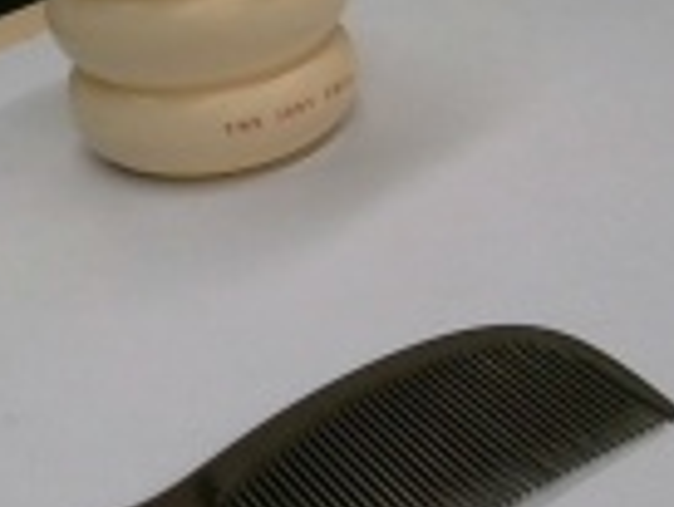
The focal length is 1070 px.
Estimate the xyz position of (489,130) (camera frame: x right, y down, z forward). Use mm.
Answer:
(50, -41, 365)

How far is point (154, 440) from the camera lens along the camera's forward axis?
248 millimetres

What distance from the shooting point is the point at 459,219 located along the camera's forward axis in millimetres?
320

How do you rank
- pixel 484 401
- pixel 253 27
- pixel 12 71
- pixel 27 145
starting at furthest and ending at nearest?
pixel 12 71 → pixel 27 145 → pixel 253 27 → pixel 484 401

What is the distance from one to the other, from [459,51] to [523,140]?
0.080 metres

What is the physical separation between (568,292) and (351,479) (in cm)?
9.1

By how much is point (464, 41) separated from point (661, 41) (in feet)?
0.240

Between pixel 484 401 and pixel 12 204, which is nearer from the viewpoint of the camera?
pixel 484 401

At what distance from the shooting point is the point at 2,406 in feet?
0.858

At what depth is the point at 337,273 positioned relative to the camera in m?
0.300

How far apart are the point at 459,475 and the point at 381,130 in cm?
17.1

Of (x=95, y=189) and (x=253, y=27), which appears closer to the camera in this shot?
(x=253, y=27)

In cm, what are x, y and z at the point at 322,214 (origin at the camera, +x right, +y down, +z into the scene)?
(-0.5, -1.2, 32.8)

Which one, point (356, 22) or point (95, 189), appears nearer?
point (95, 189)

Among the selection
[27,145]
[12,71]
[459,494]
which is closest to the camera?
[459,494]

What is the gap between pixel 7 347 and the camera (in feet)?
0.928

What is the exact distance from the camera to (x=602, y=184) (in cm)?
33.0

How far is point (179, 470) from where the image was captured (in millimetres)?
239

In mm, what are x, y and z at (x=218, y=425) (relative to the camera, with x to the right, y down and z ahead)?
(-28, 41, 251)

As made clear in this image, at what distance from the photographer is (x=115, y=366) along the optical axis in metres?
0.271

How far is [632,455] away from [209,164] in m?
0.168

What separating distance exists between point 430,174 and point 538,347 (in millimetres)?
100

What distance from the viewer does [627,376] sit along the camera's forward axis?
0.251 meters
